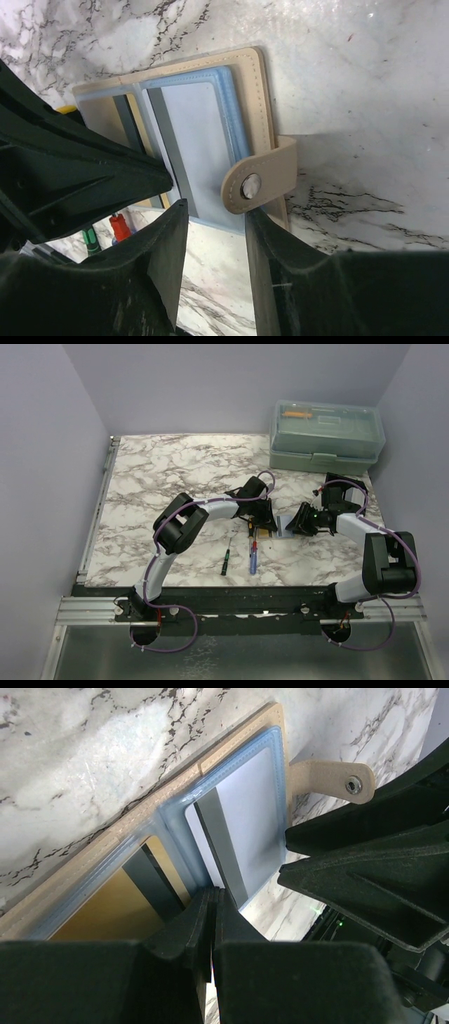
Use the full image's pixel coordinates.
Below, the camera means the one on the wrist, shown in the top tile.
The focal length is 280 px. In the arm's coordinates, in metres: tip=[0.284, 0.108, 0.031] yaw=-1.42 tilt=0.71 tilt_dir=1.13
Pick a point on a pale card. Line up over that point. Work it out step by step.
Pale card: at (203, 133)
Spot straight below the gripper: (225, 198)
Offset right in the picture ≈ -0.013 m
Offset up in the picture ≈ 0.036 m
Picture right, in the arm's axes = (cos(yaw), sin(yaw)) = (cos(-1.42), sin(-1.42)) = (0.150, -0.989)
Picture up, in the arm's axes = (-sin(yaw), cos(yaw)) = (0.989, 0.150)
Move = offset right * picture right + offset up * picture up = -0.013 * (0.150, -0.989) + 0.036 * (0.989, 0.150) = (0.034, 0.018) m
Target = tip + move = (0.284, 0.108) + (0.034, 0.018) = (0.318, 0.126) m
Length of the move = sqrt(0.034^2 + 0.018^2) = 0.038 m
Already lined up (within 0.02 m)? 0.038 >= 0.02, so no
